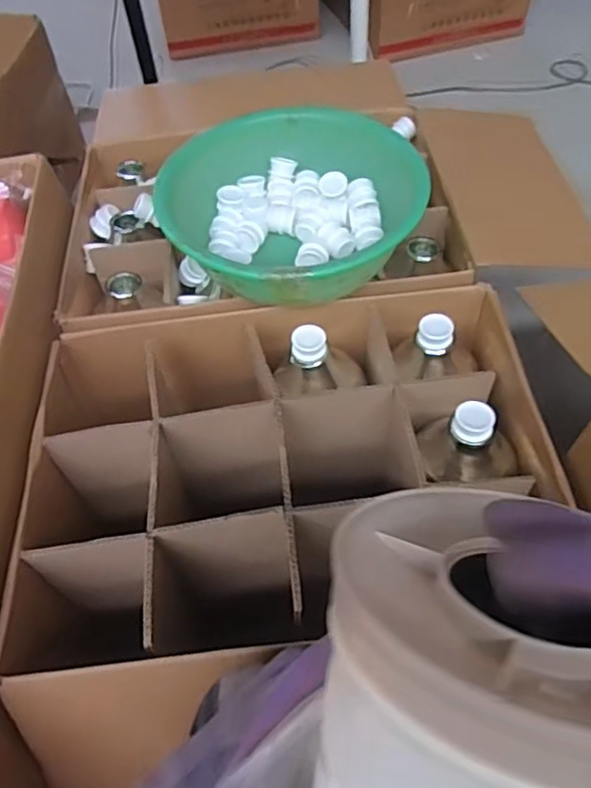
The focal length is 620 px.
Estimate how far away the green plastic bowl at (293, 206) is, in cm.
87.2
